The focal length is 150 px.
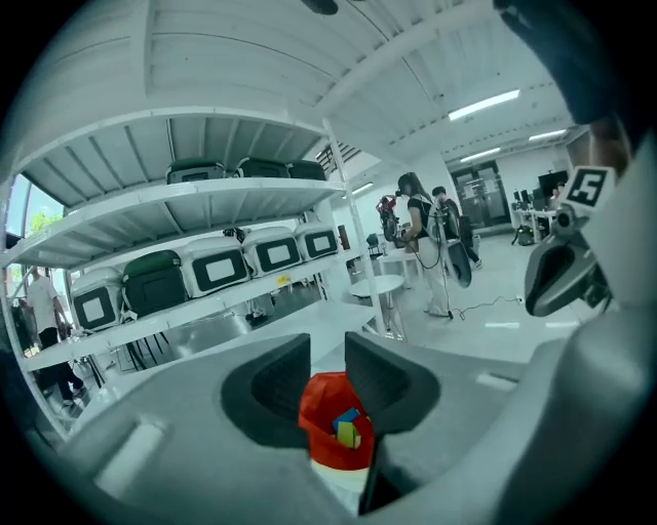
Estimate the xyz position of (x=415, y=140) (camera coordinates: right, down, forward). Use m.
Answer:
(1.977, -2.638, 2.703)

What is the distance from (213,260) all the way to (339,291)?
109.1cm

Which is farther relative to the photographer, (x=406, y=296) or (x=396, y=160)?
(x=396, y=160)

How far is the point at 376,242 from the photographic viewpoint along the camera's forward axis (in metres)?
4.438

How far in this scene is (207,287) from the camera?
1.860ft

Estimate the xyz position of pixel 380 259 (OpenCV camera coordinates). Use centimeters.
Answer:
(71.7, 3.2, 202.7)

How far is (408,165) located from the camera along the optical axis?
3577 millimetres

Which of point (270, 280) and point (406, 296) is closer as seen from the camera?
point (270, 280)

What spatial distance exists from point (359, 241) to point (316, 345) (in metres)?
0.667

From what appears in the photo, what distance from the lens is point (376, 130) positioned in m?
2.315

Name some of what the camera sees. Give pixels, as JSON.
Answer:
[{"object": "container", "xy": [326, 411]}]

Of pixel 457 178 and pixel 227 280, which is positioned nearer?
pixel 227 280

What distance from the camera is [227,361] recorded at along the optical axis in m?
0.063

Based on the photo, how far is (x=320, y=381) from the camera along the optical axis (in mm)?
246

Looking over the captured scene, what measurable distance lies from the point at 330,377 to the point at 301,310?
1.098m

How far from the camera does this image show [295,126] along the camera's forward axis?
29.22 inches

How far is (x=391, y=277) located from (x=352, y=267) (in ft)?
10.278

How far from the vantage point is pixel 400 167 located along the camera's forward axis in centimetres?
367.5
